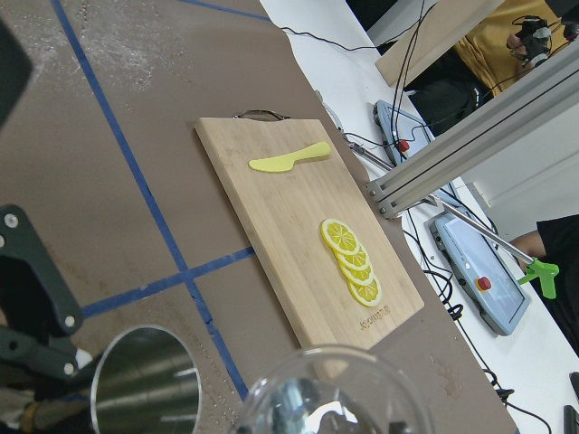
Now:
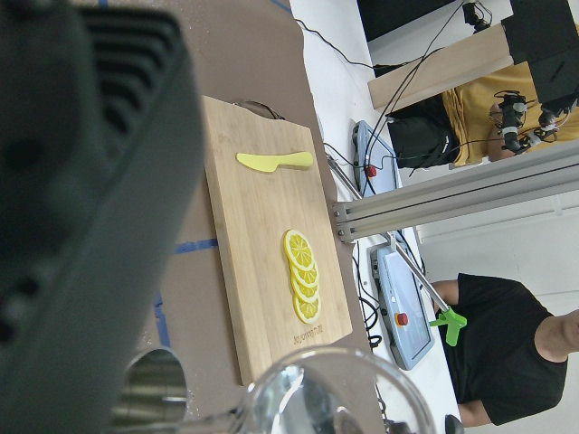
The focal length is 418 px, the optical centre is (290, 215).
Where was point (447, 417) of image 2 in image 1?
[571, 375]
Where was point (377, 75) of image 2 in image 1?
[382, 53]
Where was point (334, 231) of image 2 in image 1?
[374, 210]
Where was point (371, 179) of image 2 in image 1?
[405, 153]
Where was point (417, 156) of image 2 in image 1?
[449, 117]
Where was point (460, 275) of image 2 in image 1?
[538, 224]
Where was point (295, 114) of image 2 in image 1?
[299, 110]
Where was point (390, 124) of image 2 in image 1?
[412, 96]
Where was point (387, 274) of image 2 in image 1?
[453, 242]
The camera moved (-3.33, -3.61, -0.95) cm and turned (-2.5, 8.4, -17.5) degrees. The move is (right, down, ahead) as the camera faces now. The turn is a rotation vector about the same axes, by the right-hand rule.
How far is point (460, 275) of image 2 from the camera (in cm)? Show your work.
In image 1: (538, 224)
Lens distortion: small
Corrected for the turn = (538, 224) rotated by (2.5, -8.4, 17.5) degrees = (451, 266)
Disparity in x = 451 − 460 = -9 px, too small to triangulate
Depth by eye ≈ 160.1 cm
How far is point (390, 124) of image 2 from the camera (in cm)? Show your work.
In image 1: (412, 96)
Lens distortion: small
Corrected for the turn = (412, 96) rotated by (2.5, -8.4, 17.5) degrees = (381, 113)
Disparity in y = 113 − 124 = -11 px
Pixels from centre = 113 − 215 = -102 px
Depth = (focal length × move down − pixels from centre × move ahead) ÷ disparity = (418 × (-3.61) − (-102) × (-0.95)) ÷ (-11) = (-1508.98 − 96.9) ÷ (-11) = -1605.88 ÷ (-11) = 146.0 cm
